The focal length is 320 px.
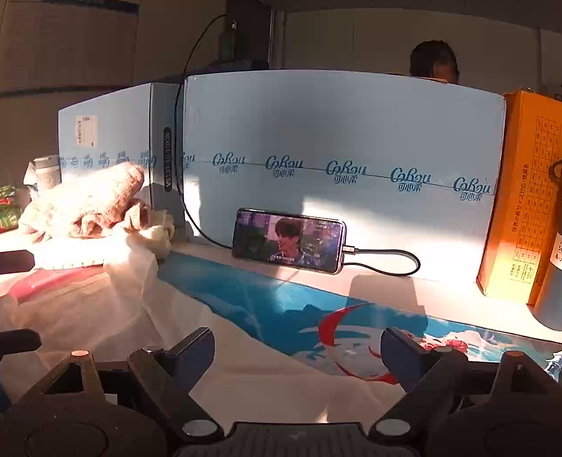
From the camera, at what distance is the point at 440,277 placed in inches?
17.02

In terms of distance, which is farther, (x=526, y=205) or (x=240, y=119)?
(x=240, y=119)

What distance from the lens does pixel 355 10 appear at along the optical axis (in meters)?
3.496

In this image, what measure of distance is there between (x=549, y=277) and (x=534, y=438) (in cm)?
40.0

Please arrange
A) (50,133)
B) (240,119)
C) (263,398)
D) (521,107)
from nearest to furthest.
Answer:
1. (263,398)
2. (521,107)
3. (240,119)
4. (50,133)

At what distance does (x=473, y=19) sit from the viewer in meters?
2.873

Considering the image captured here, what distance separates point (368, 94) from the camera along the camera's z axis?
1.312ft

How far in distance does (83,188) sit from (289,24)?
176.57 inches

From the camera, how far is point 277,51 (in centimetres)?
398.2

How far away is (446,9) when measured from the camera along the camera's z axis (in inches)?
115.84

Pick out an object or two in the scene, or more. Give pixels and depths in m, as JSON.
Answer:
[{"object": "blue printed mat", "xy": [289, 313], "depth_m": 0.353}, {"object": "phone", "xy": [289, 240], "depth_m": 0.472}, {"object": "light blue carton", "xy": [342, 137], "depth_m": 0.427}, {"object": "beige knit", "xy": [86, 203], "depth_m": 0.390}, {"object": "orange box", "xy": [527, 181], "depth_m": 0.333}]

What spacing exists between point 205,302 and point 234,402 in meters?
0.165

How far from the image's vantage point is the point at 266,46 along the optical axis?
383.1 centimetres

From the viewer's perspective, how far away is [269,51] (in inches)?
153.82

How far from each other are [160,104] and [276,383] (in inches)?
19.56

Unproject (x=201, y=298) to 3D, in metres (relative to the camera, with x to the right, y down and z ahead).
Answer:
(-0.095, 0.081, 0.375)

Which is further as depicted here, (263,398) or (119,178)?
(119,178)

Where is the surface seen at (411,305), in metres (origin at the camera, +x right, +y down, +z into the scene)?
(0.160, 0.092, 0.374)
